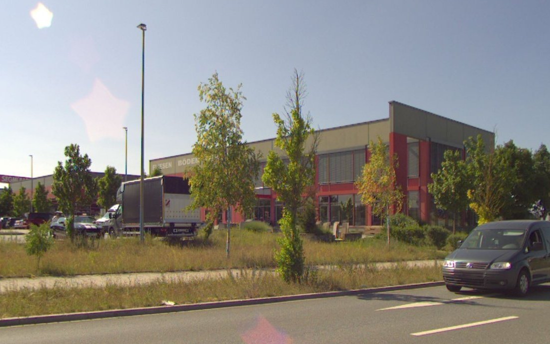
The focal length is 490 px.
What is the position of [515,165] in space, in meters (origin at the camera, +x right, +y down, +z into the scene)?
(18.65, -0.34, 42.19)

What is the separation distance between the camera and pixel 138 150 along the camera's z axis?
24136 mm

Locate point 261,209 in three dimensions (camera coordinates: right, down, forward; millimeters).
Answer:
(-1782, 4603, 63176)

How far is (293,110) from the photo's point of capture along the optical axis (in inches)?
532

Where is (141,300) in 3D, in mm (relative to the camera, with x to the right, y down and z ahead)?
(-2541, 2336, 8964)

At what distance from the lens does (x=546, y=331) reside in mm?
7534

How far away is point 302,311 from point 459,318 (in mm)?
2574

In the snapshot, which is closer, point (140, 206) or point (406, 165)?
point (140, 206)

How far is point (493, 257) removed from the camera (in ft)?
41.9

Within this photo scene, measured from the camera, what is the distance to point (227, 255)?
17195 mm

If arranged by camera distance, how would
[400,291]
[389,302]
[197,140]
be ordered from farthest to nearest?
[197,140] → [400,291] → [389,302]

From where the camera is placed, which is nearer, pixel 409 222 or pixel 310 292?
pixel 310 292

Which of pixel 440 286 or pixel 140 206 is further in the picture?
pixel 140 206

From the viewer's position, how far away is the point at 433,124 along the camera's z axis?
5186 centimetres

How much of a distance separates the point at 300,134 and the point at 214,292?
5151mm

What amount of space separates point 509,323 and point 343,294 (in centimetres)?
390

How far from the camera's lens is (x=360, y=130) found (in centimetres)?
5451

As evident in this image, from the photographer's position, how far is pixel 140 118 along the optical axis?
24240 millimetres

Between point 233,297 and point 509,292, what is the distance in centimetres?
680

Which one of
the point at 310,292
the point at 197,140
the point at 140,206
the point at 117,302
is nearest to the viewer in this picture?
the point at 117,302

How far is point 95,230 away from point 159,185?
12.9 ft

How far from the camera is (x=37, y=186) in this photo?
64.1 m

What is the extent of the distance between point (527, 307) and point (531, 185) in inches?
1424
